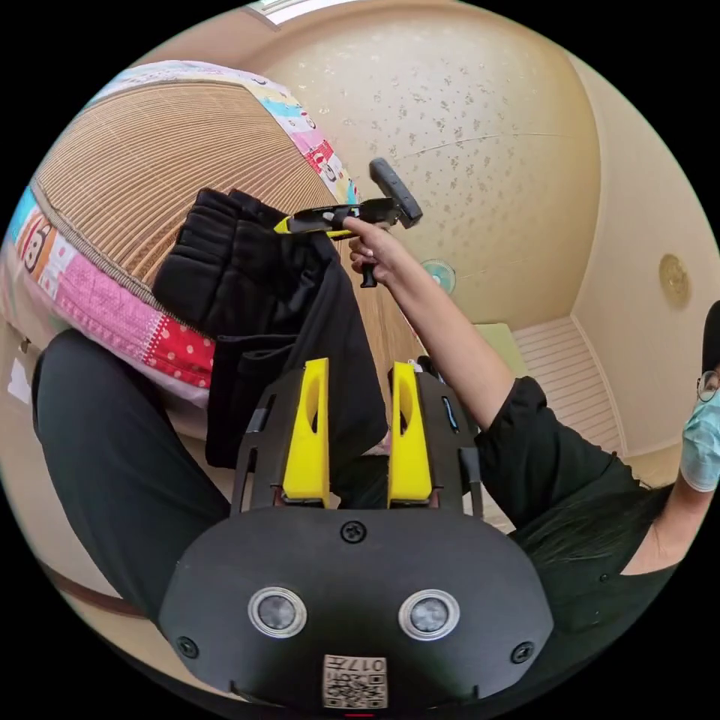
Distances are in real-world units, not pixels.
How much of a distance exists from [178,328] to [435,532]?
0.802ft

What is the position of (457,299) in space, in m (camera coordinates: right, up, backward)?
(0.947, 0.695, -1.969)

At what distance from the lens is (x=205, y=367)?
18.4 centimetres

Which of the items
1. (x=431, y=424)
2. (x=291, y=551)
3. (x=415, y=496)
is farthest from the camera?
(x=431, y=424)

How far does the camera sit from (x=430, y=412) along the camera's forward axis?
0.088 meters

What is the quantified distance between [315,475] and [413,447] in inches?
1.46

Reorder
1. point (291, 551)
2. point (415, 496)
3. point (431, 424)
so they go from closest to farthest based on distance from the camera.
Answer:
point (291, 551), point (415, 496), point (431, 424)

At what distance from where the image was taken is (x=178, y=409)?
0.660 feet

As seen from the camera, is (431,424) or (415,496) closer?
(415,496)

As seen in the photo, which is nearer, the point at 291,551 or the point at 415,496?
the point at 291,551

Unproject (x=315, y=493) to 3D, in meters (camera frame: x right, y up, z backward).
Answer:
(-0.016, -0.041, -0.060)

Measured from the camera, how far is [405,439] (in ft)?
0.256

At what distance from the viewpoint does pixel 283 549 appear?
0.130 ft

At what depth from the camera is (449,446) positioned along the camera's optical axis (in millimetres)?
75

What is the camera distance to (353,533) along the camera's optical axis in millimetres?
48

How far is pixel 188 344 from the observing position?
167 millimetres

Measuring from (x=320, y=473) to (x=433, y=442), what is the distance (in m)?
0.043

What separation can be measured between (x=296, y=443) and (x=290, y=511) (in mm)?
29

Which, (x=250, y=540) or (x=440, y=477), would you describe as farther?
(x=440, y=477)

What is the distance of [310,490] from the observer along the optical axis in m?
0.061

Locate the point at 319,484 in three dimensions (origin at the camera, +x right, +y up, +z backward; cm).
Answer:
(-1.5, -3.9, -6.3)
